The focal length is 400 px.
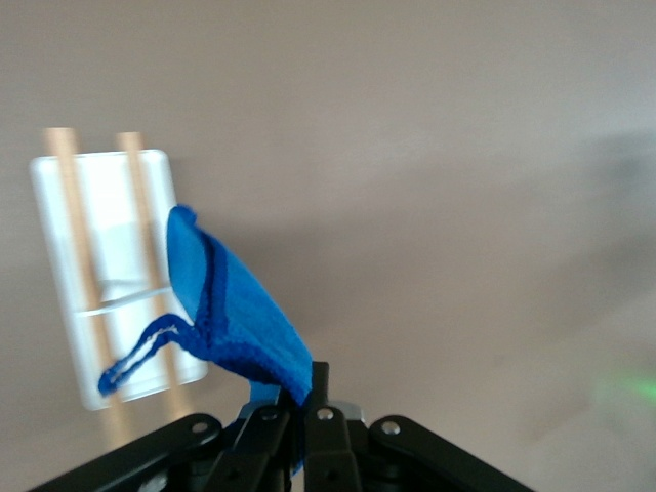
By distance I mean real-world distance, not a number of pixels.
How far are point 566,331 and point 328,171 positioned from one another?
0.546 m

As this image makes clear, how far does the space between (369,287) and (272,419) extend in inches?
16.00

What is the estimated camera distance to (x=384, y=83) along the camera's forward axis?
0.510 meters

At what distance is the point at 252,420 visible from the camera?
116 millimetres

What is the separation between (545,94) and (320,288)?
506 millimetres

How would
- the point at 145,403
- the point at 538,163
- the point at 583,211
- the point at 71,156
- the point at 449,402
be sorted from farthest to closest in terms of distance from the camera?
the point at 583,211 > the point at 538,163 > the point at 449,402 > the point at 145,403 > the point at 71,156

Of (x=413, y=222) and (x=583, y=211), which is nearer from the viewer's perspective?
(x=413, y=222)

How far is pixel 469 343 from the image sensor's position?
1.987 feet

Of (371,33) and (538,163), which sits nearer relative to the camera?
(371,33)

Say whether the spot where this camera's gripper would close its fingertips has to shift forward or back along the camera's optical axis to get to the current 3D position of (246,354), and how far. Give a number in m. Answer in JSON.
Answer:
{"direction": "back", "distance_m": 0.019}

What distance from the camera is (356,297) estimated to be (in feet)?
1.668

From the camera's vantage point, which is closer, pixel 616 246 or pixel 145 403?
pixel 145 403

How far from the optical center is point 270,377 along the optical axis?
0.475 feet

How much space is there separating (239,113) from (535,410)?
26.66 inches

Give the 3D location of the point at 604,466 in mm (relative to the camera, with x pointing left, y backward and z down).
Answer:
(-551, -797, 437)

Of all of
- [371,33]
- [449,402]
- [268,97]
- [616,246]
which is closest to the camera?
[268,97]

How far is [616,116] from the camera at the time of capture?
2.447 ft

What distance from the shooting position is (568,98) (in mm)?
678

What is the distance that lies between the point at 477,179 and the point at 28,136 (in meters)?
0.543

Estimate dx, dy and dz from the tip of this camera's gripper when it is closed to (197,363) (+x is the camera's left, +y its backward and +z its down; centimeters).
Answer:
(13.1, -25.4, 5.7)

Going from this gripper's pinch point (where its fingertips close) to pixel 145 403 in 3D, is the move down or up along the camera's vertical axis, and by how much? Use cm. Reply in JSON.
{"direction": "down", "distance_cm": 9.3}

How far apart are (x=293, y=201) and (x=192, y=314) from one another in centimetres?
30.5

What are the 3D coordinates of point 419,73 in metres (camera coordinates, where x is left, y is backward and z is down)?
(-0.119, -0.534, -0.239)

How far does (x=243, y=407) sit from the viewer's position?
0.128 m

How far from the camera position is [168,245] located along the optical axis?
21.4cm

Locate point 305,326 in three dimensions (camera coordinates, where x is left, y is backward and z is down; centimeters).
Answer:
(3.0, -47.8, 9.1)

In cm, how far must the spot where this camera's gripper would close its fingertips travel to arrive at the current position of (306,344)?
32.1
